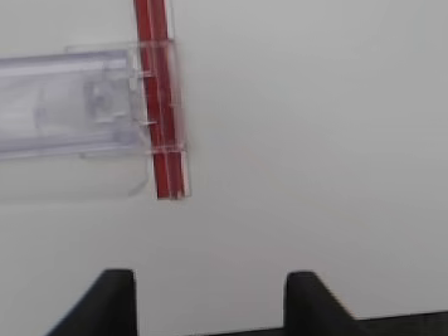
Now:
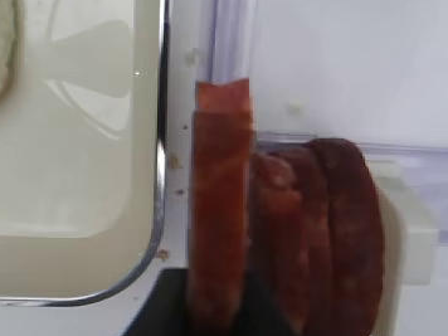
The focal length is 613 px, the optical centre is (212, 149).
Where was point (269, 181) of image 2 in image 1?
out of view
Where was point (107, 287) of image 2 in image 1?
out of view
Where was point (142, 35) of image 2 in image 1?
out of view
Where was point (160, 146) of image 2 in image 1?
out of view
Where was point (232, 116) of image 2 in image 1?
out of view
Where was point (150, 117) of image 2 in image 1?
out of view
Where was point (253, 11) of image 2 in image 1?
out of view
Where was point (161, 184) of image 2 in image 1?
out of view
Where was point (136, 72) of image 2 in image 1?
out of view
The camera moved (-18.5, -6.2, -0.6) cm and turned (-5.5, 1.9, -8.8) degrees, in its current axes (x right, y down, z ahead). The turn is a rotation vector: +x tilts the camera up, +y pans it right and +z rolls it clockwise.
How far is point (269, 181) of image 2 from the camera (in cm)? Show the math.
Match in image 1: out of view, so can't triangulate
Depth ≈ 14.8 cm
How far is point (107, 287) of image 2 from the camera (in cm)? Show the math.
Match in image 1: out of view, so can't triangulate
Depth ≈ 18.7 cm
